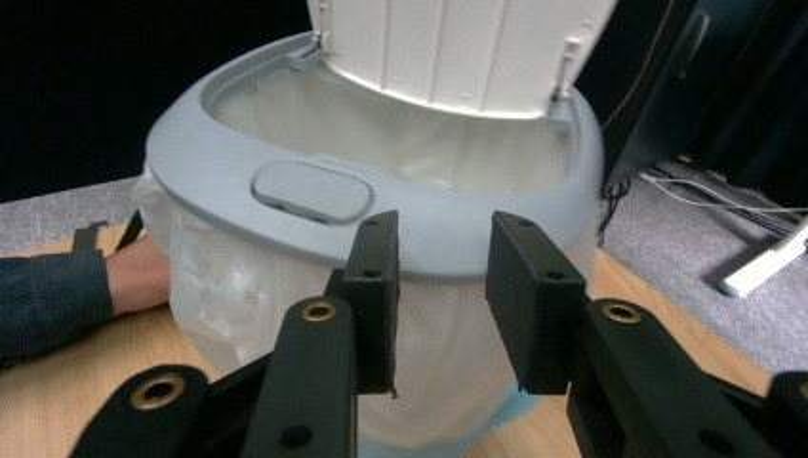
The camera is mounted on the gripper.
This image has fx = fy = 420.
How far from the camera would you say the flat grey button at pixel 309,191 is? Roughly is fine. About 14 centimetres.
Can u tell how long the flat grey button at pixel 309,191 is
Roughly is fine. 4 centimetres, roughly.
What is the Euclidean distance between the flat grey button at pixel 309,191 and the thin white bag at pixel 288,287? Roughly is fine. 3 centimetres
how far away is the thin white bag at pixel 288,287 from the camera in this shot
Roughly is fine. Close to 14 centimetres.
